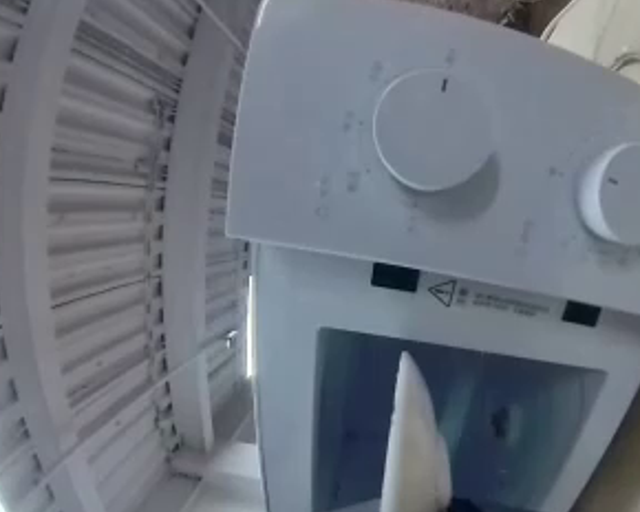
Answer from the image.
lens-to-point (x=572, y=235) distance: 103 mm
point (x=440, y=91) vs point (x=539, y=305) nearer: Point (x=440, y=91)
3D dist point (x=232, y=296) to point (x=239, y=420): 1558 mm
depth of point (x=321, y=279): 161 mm
depth reading for point (x=232, y=296): 4518 mm
